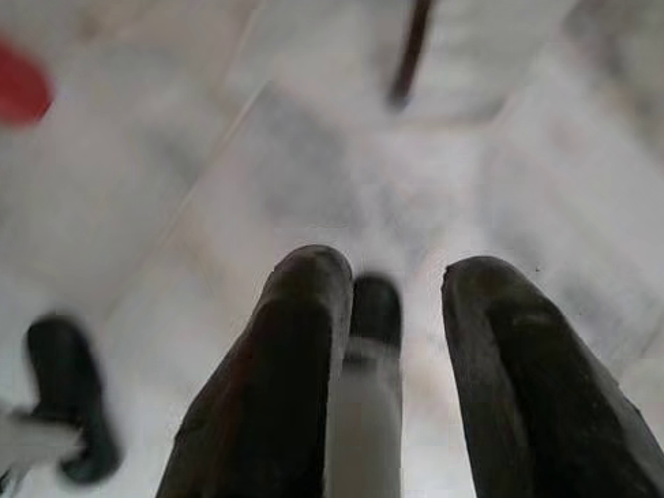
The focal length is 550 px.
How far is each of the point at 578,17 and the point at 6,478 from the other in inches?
29.23

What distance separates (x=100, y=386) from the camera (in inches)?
22.83

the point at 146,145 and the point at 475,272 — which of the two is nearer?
the point at 475,272

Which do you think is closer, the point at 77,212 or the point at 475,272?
the point at 475,272

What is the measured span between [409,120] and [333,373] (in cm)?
60.7

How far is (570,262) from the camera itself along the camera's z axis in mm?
651

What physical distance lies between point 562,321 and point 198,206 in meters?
0.611

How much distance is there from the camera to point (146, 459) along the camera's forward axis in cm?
65.6

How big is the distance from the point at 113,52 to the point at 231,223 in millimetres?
239

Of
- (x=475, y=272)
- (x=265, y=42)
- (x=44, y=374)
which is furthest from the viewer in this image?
(x=265, y=42)

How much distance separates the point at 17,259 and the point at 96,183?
125mm

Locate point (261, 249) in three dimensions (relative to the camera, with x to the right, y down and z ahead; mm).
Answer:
(-84, -2, 654)

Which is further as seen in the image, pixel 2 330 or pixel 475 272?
pixel 2 330

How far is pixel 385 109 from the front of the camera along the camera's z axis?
64.8cm

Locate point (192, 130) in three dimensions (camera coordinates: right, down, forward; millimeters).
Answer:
(-163, -140, 649)

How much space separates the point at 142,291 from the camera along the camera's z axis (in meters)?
0.651

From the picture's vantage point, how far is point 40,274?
0.649m

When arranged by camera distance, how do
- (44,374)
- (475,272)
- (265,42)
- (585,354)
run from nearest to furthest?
(585,354) < (475,272) < (44,374) < (265,42)

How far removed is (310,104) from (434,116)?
0.148m

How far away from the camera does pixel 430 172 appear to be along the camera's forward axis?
2.135 feet

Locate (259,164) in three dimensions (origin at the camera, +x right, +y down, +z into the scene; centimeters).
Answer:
(-8.5, -10.1, 65.1)

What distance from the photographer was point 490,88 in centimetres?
64.7

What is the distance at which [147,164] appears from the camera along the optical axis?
2.129 feet
